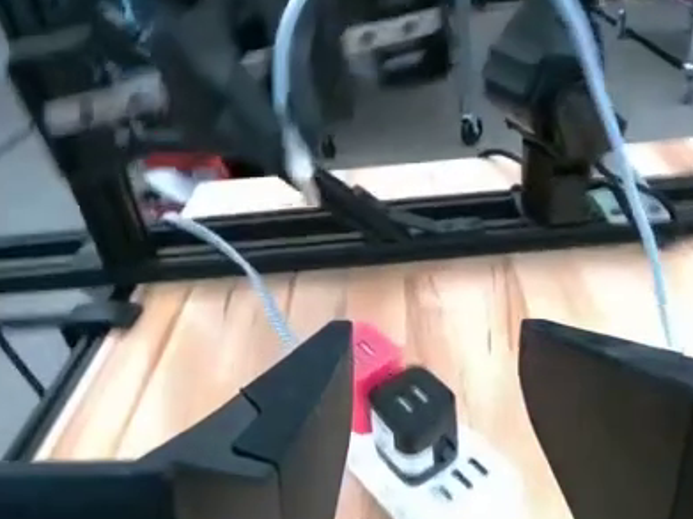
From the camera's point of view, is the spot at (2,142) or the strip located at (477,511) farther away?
the spot at (2,142)

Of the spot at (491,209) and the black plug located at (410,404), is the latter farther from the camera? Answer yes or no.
no

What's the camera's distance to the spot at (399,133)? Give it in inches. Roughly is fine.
approx. 99 inches

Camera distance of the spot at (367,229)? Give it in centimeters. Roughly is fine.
approx. 46 centimeters

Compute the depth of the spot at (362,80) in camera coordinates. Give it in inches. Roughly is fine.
approx. 10 inches

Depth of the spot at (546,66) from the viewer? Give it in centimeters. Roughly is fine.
approx. 38 centimeters

